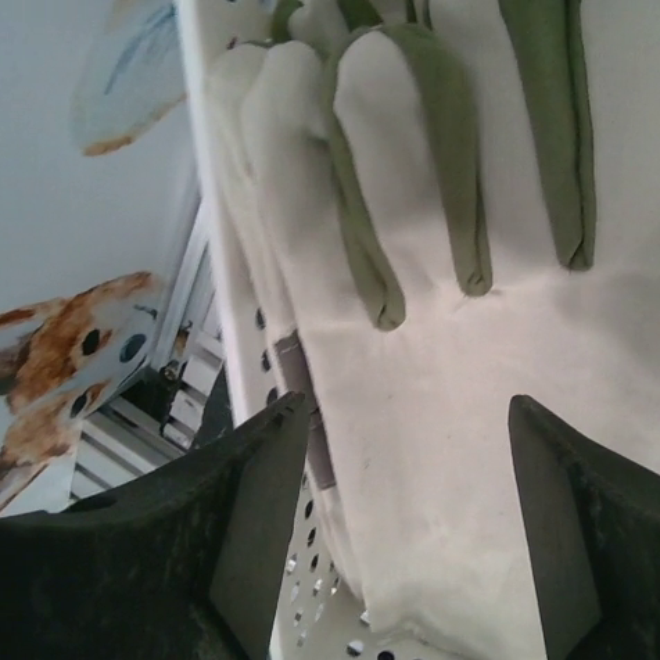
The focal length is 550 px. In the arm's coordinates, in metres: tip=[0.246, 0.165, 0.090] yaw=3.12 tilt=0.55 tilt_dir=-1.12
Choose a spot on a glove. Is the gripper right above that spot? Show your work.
Glove: pixel (505, 347)
Where the gripper would land: (445, 344)
Gap right in the picture ≈ 0.020 m
Gap up in the picture ≈ 0.000 m
Picture right, in the arm's axes = (cos(yaw), sin(yaw)) = (cos(3.12), sin(3.12)) = (-1.000, 0.022)
Picture up, in the arm's axes = (-sin(yaw), cos(yaw)) = (-0.022, -1.000)
Move = gap right × picture right + gap up × picture up = 0.020 × (-1.000, 0.022) + 0.000 × (-0.022, -1.000) = (-0.020, 0.000) m
Goal = tip + move = (0.246, 0.165) + (-0.020, 0.000) = (0.226, 0.165) m
Distance to move = √((-0.020)² + 0.000²) = 0.02000 m
Lined up (within 0.02 m)? 0.02000 ≥ 0.02, so no
